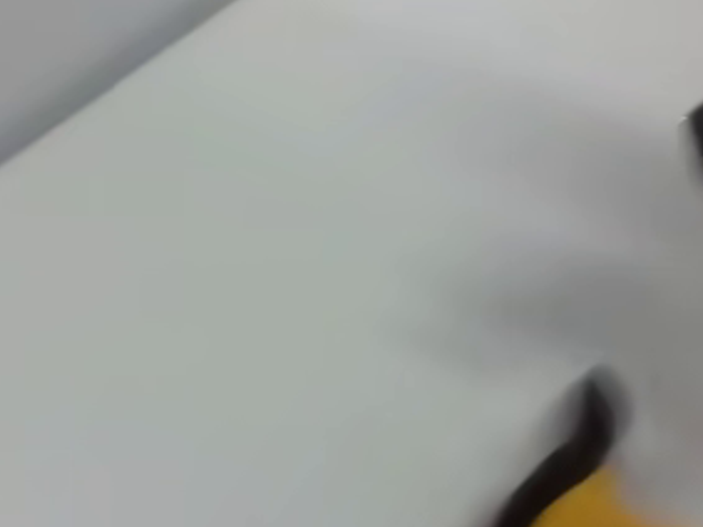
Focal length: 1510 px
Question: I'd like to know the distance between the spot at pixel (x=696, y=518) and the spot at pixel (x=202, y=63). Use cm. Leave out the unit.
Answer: 25.9

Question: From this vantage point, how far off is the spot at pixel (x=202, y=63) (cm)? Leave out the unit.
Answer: 57.3

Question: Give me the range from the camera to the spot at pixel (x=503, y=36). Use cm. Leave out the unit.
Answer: 61.1

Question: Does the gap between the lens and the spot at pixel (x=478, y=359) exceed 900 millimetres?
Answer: No

